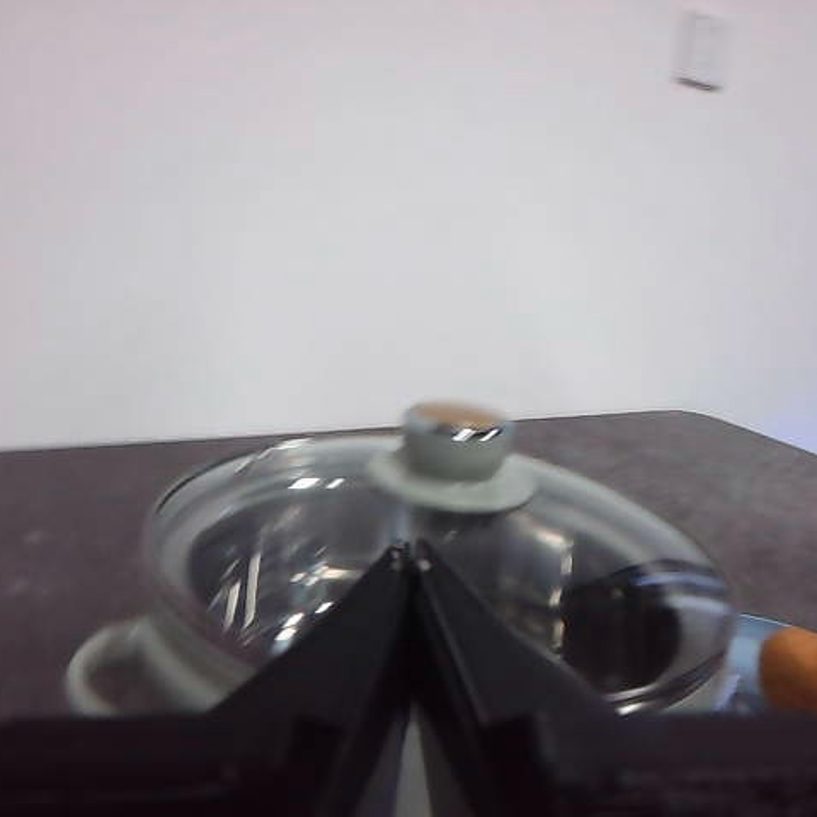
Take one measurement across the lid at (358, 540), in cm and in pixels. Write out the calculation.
Physical size ≈ 24.6 cm
Endpoints: (149, 521), (717, 574)
Apparent size = √((717 − 149)² + (574 − 521)²) = 570 px
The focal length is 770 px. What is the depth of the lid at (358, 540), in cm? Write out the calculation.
Distance from the camera = focal length × physical size / apparent size = 770 × 24.6 / 570 = 33.2 cm
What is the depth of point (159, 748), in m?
0.055
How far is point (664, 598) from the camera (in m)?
0.348
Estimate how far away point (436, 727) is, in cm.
9.9
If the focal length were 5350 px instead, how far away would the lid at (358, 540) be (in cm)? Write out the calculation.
Distance from the camera = focal length × physical size / apparent size = 5350 × 24.6 / 570 = 230.9 cm
